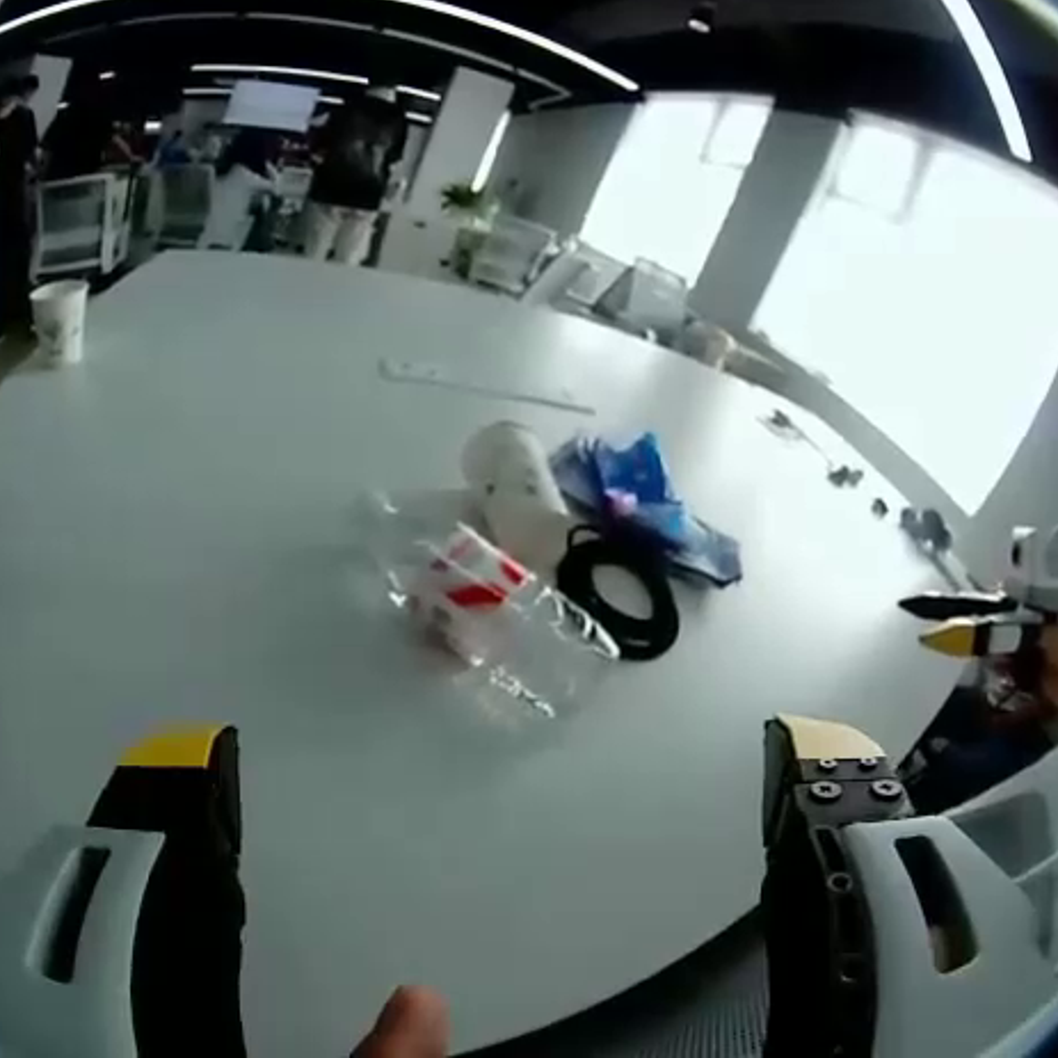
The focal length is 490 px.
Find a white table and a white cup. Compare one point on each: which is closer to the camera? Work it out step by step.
White table: at (119, 556), depth ~ 23.3 cm
White cup: at (515, 476), depth ~ 33.5 cm
Depths: 23.3 < 33.5
Closer to the camera: white table
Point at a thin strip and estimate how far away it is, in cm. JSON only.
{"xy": [483, 385], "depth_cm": 59.3}
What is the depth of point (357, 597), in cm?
28.1
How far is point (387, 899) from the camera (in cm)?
15.6
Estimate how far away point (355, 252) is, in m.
2.370
